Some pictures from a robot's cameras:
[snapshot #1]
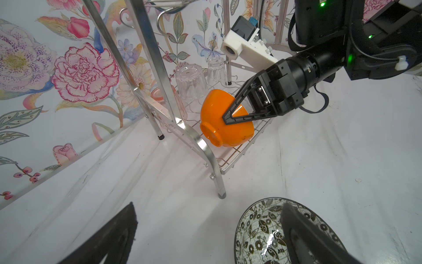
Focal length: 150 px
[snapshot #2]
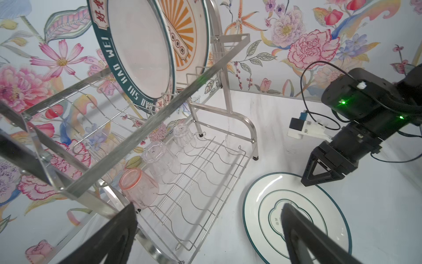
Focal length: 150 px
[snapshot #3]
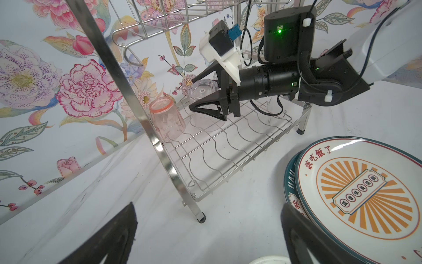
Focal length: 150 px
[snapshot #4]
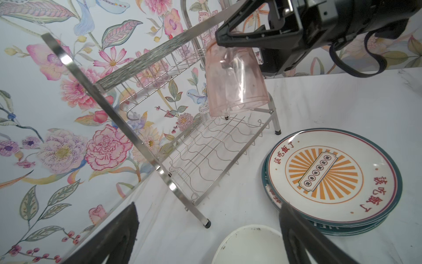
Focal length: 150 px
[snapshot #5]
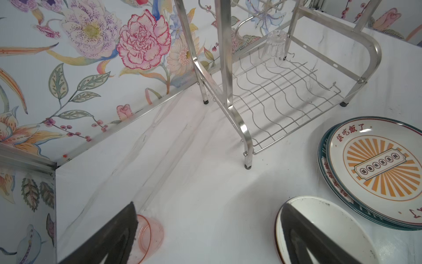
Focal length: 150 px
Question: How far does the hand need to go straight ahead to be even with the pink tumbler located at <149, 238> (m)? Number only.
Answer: 0.128

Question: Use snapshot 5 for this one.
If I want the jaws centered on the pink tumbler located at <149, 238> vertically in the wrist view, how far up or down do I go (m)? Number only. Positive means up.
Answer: -0.256

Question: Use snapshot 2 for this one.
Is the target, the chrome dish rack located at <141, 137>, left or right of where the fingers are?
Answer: left

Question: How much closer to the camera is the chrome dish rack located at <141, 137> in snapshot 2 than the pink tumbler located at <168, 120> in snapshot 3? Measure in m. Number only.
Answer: 0.207

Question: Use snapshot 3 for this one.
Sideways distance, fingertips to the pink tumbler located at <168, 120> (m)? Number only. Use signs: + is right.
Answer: -0.090

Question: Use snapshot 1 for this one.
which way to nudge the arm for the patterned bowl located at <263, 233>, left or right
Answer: right

